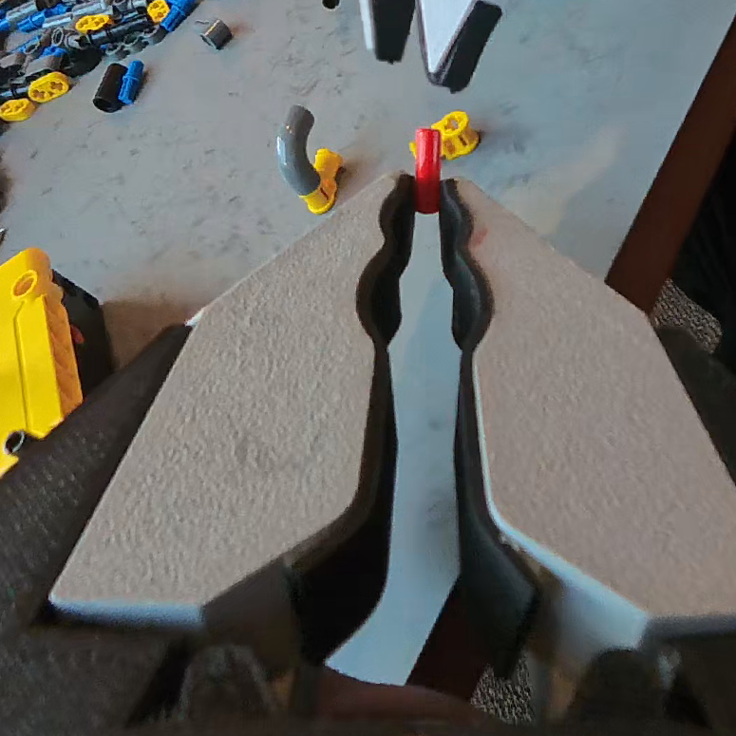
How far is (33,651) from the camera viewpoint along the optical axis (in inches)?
2.68

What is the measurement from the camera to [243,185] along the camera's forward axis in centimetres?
21.3

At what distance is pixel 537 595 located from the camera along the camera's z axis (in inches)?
2.82

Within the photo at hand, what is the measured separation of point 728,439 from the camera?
79 mm

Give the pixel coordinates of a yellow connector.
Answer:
[454, 133]

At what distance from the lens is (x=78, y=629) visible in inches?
2.76

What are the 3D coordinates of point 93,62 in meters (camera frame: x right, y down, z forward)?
(-0.100, -0.116, 0.278)

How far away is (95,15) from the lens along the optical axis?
279 mm

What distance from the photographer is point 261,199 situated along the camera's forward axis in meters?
0.208

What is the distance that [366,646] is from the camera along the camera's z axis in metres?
0.144

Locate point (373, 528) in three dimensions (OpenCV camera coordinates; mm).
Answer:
(1, 14, 77)
